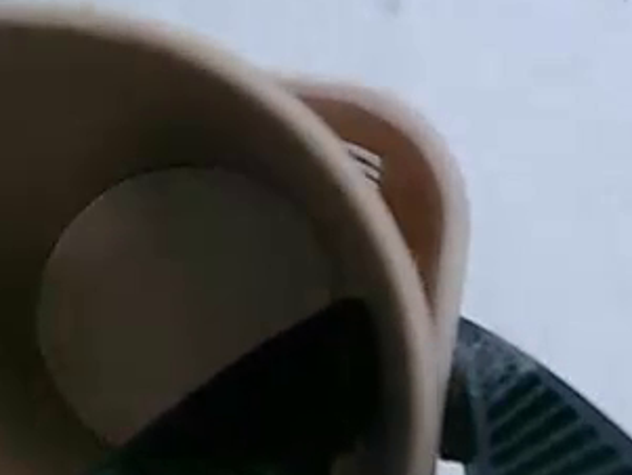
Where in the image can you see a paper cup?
(59, 295)

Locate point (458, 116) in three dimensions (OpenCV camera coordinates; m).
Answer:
(0.044, -0.038, 0.291)

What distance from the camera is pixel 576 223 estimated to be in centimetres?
28.6

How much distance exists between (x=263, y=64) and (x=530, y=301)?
0.359ft

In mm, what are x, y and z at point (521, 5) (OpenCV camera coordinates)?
(65, -74, 294)

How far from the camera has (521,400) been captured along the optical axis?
0.11 metres

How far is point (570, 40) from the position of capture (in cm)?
29.3

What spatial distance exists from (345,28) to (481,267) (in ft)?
0.28

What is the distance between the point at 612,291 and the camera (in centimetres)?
28.4

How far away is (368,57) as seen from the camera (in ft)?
0.96

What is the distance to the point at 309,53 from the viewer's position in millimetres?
293

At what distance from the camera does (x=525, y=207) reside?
28.7 centimetres

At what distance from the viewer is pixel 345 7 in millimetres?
295
